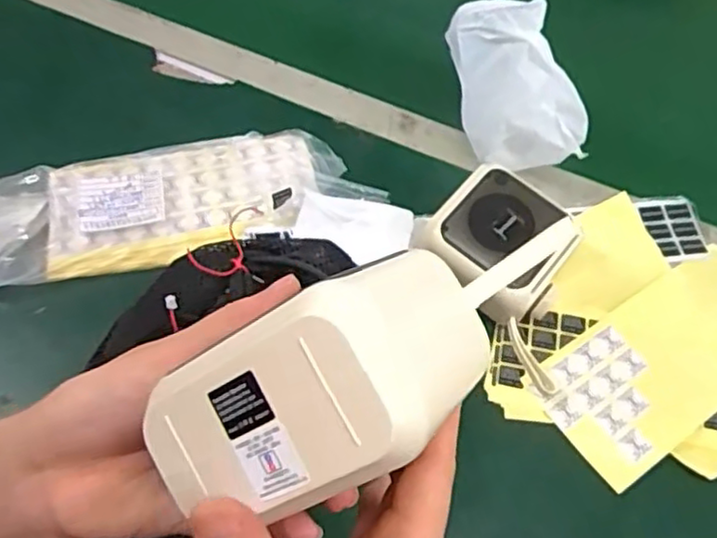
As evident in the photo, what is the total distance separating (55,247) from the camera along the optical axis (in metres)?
0.50

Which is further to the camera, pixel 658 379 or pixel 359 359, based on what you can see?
pixel 658 379

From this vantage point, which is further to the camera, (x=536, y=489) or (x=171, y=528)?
(x=536, y=489)

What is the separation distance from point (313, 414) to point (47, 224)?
0.42 m

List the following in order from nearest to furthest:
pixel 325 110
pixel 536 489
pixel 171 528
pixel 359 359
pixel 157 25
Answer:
pixel 359 359
pixel 171 528
pixel 536 489
pixel 325 110
pixel 157 25

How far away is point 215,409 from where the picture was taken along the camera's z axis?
0.19 m

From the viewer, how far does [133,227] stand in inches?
20.66

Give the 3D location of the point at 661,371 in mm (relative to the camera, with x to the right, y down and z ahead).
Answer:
(213, 72, 464)

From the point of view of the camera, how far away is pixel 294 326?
17.6cm

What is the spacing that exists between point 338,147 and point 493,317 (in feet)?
0.68

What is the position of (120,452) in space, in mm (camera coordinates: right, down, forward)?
(-82, 63, 232)

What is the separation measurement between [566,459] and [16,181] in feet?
1.55

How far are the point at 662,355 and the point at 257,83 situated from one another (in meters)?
0.42

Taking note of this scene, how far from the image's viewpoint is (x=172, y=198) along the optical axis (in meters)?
0.55

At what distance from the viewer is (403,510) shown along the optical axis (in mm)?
217

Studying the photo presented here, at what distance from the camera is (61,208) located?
0.53 m

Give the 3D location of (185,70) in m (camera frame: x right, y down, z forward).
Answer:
(-0.164, -0.189, 0.640)

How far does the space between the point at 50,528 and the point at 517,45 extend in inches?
16.67

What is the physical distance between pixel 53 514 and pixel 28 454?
22 mm

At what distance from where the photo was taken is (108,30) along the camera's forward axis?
2.196 feet

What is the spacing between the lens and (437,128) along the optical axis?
60.2 centimetres

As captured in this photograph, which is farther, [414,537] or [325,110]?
[325,110]

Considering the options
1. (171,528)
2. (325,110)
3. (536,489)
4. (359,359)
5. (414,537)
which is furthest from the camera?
(325,110)
